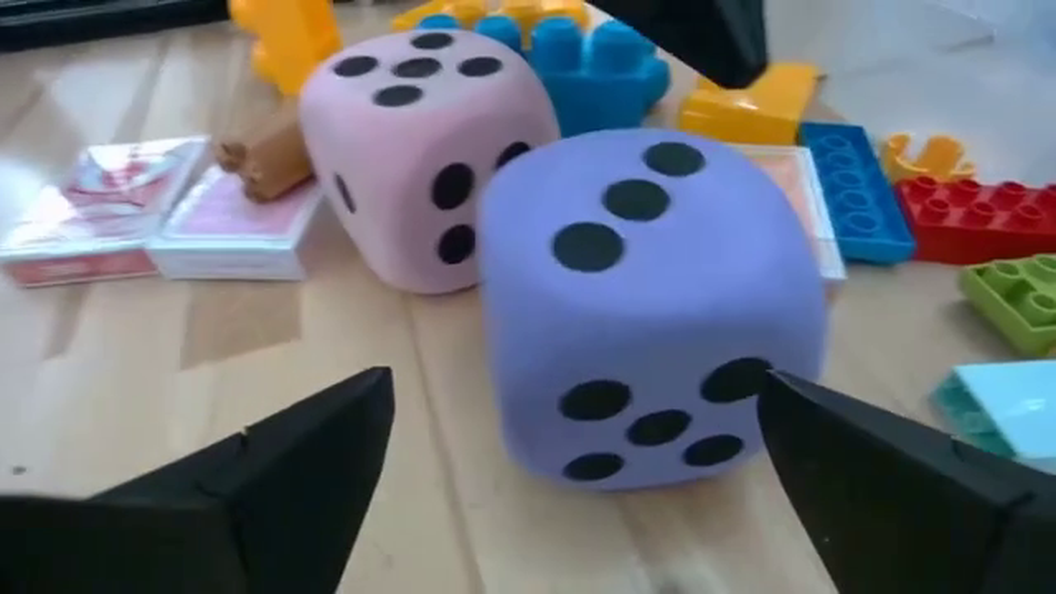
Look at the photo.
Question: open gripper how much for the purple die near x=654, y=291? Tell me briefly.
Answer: Something like 7.5 cm.

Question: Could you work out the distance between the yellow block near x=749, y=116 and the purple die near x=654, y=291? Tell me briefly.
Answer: Close to 18.9 cm.

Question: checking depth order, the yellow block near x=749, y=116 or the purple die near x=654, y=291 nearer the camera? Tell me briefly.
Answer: Going with the purple die.

